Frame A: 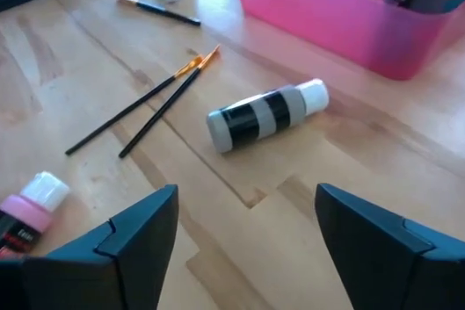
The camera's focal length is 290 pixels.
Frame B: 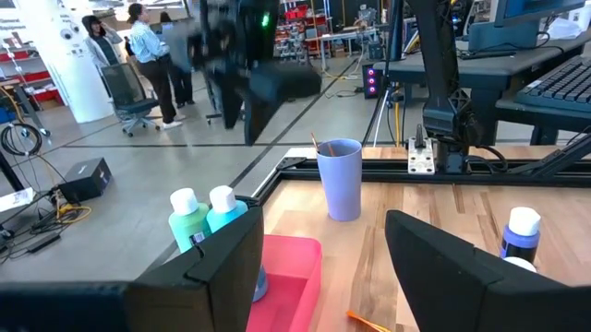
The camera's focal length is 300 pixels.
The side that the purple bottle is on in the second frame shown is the right.
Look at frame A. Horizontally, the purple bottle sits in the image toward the left.
